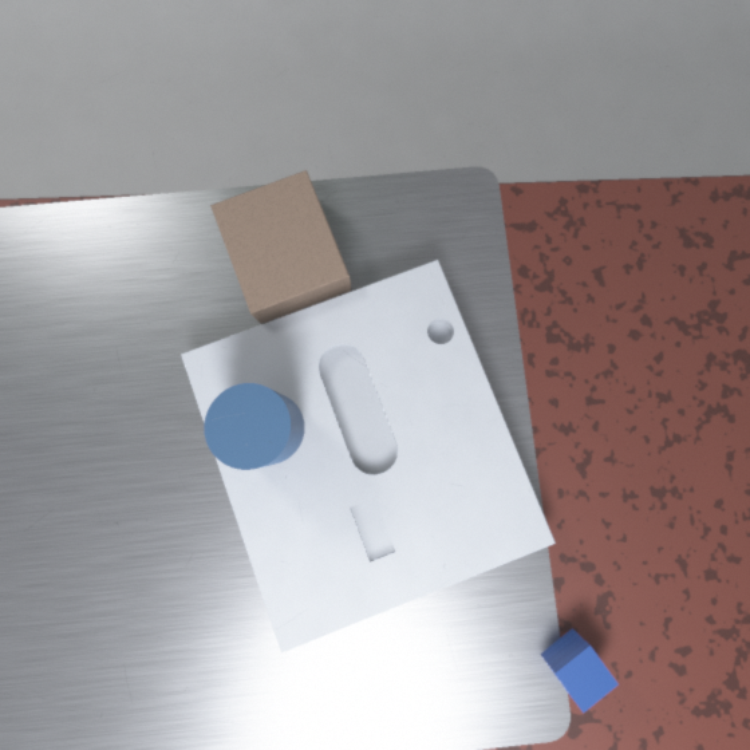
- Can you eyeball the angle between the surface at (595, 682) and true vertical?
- 90 degrees
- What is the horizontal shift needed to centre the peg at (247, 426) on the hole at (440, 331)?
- 124 millimetres
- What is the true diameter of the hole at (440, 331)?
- 17 millimetres
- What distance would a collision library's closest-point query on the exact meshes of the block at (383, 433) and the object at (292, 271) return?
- 5 millimetres
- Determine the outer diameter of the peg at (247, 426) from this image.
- 45 millimetres
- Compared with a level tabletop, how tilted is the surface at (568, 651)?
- 90 degrees
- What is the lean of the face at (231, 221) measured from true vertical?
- 90 degrees
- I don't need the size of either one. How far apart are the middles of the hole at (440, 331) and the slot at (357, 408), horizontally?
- 72 millimetres
